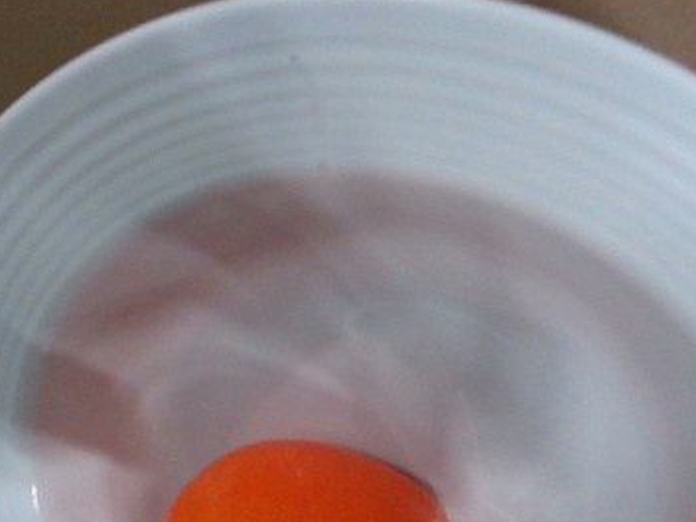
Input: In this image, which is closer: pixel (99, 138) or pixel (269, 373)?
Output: pixel (99, 138)
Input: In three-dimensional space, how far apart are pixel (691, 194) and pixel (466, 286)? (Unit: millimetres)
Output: 44 mm
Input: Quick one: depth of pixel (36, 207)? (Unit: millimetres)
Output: 147 mm
